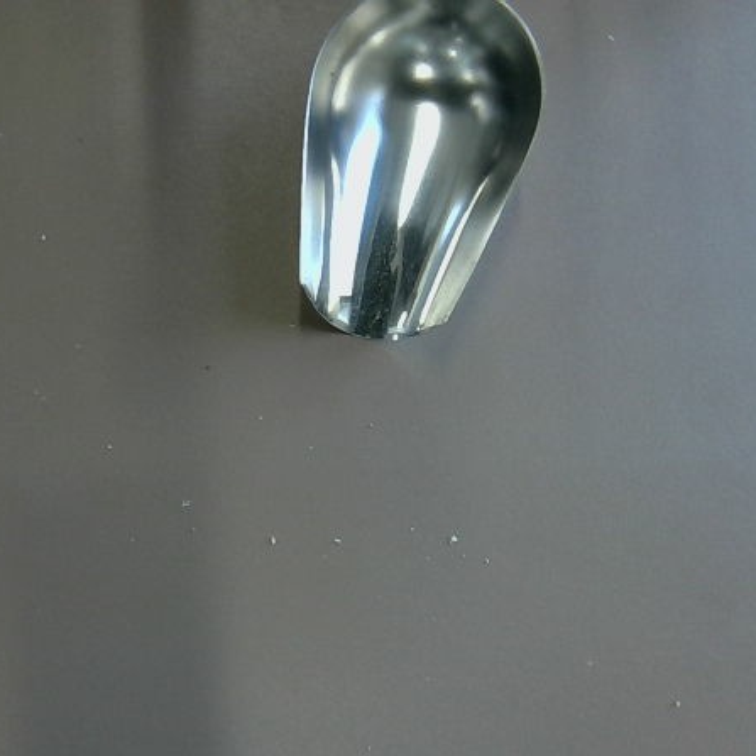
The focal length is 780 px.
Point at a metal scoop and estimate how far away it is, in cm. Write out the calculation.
Pixel: (428, 85)
Edge pixels: (305, 161), (516, 173)
Apparent size = √((516 - 305)² + (173 - 161)²) = 211 px
Real size ≈ 9.1 cm
Depth = focal length · real size / apparent size = 780 · 9.1 / 211 = 33.6 cm
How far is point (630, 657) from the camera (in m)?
0.35
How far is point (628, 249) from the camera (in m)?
0.36
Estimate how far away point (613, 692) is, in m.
0.35
